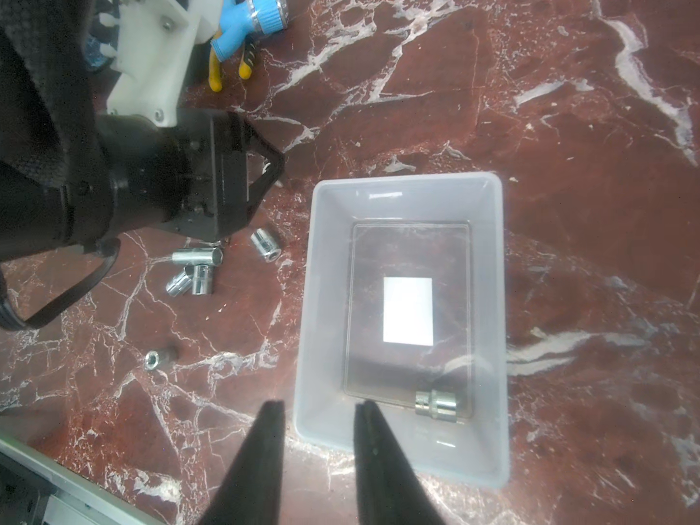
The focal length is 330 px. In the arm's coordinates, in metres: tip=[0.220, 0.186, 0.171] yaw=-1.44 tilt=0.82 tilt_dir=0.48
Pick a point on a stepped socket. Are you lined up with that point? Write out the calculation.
Stepped socket: at (437, 404)
Going straight down, the gripper lands at: (393, 370)
Error right in the picture ≈ 0.029 m
Error up in the picture ≈ -0.017 m
Picture right, in the arm's axes = (cos(yaw), sin(yaw)) = (cos(-1.44), sin(-1.44)) = (0.130, -0.991)
Picture up, in the arm's axes = (-sin(yaw), cos(yaw)) = (0.991, 0.130)
Move = error right × picture right + error up × picture up = 0.029 × (0.130, -0.991) + (-0.017) × (0.991, 0.130) = (-0.013, -0.031) m
Target = tip + move = (0.220, 0.186) + (-0.013, -0.031) = (0.207, 0.155) m
Distance to move = √((-0.013)² + (-0.031)²) = 0.034 m
Lined up (within 0.02 m)? 0.034 ≥ 0.02, so no
